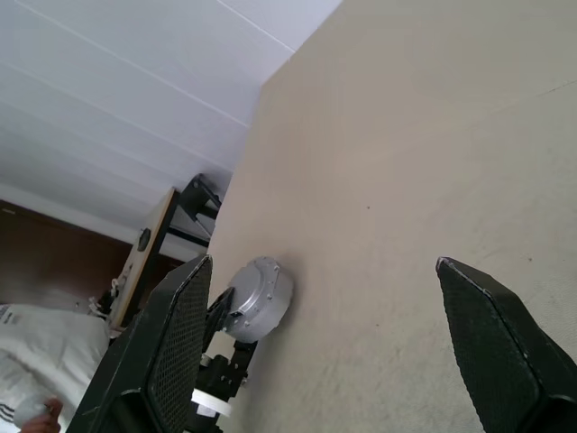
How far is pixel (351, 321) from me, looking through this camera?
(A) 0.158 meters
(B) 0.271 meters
(B) 0.271 meters
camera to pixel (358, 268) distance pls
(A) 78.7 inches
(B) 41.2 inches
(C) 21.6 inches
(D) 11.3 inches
(D) 11.3 inches
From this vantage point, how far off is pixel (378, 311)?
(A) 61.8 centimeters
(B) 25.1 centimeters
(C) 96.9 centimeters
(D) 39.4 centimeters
(B) 25.1 centimeters
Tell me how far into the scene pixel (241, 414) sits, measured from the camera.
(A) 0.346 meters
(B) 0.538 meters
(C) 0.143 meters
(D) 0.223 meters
(A) 0.346 meters
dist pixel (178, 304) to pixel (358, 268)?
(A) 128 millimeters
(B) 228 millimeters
(B) 228 millimeters
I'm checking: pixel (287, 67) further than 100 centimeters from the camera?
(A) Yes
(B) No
(B) No
